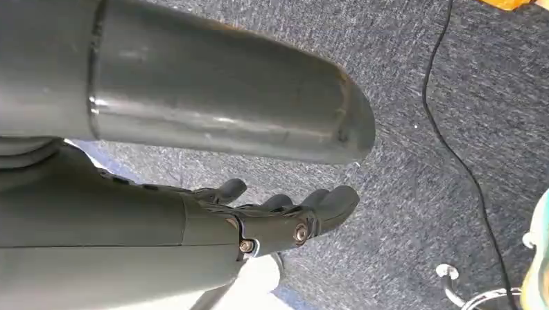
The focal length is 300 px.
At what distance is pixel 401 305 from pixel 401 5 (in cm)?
80.6

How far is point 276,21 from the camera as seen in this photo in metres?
0.644

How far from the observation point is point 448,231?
0.690m

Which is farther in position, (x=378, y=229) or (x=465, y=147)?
(x=378, y=229)

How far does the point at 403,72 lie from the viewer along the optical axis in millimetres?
571

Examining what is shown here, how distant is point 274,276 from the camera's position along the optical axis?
3.507 feet

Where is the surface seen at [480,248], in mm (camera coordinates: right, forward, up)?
(463, 670, -210)

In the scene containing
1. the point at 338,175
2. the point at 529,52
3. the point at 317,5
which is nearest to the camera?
the point at 529,52

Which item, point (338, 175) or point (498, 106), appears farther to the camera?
point (338, 175)

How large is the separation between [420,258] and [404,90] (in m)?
0.446

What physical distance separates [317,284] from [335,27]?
82.1cm

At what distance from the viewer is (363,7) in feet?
1.809

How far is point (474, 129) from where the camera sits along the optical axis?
558 mm

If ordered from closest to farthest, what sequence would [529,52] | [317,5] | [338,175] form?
[529,52]
[317,5]
[338,175]

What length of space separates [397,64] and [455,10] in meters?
0.123

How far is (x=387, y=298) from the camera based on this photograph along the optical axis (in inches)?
35.04

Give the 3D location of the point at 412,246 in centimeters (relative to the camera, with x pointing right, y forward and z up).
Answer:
(35.0, 76.0, -23.4)

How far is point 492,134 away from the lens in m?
0.548

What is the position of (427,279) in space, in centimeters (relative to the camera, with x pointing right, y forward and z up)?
(40.3, 78.6, -33.0)

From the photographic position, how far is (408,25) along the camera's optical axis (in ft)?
1.736

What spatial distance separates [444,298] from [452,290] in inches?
5.06

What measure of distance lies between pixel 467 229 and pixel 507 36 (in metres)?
0.408

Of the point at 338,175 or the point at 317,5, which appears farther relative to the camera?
the point at 338,175
